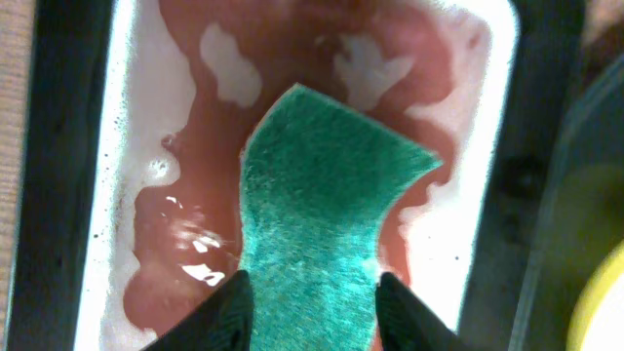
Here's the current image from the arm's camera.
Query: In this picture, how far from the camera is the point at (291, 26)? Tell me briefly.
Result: Around 13.5 centimeters.
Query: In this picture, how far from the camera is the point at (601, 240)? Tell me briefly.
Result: Around 17.7 centimeters.
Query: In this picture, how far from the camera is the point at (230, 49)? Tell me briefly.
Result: Around 13.2 centimeters.
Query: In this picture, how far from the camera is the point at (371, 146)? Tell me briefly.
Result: Around 12.4 centimeters.
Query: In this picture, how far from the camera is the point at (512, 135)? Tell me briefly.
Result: Around 14.5 centimeters.
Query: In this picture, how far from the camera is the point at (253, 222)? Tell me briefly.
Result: Around 12.4 centimeters.
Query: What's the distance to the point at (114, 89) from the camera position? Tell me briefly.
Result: Approximately 12.5 centimeters.
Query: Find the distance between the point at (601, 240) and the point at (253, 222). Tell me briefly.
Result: That's roughly 19.4 centimeters.
